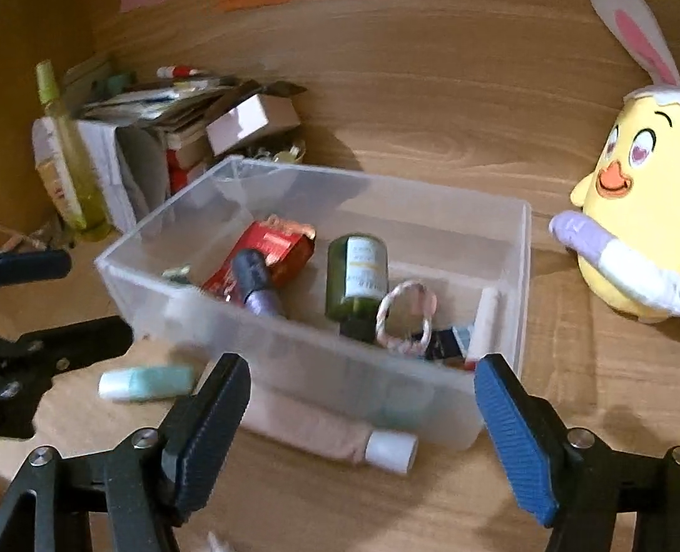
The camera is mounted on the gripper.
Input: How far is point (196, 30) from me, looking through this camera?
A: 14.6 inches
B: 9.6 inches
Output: A
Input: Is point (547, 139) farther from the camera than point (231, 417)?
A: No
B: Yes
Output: B
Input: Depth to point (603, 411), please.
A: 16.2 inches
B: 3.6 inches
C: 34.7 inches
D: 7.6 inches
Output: D
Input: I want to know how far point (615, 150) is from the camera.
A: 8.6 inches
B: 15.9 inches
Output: A
